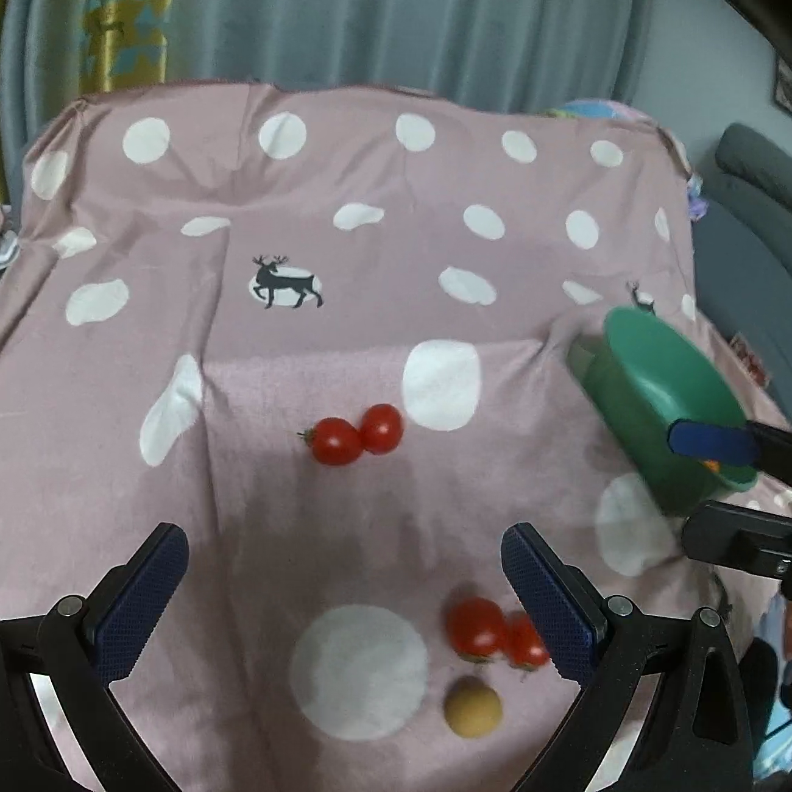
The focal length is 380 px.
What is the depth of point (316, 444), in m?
0.211
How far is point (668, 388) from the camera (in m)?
0.299
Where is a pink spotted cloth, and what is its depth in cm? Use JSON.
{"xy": [128, 386], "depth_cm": 23.6}
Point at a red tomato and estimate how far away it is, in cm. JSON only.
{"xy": [381, 424], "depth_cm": 21.9}
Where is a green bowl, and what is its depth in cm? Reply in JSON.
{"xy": [646, 378], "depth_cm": 30.8}
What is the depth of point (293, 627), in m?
0.158
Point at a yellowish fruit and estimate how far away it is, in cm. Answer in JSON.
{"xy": [473, 708], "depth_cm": 12.4}
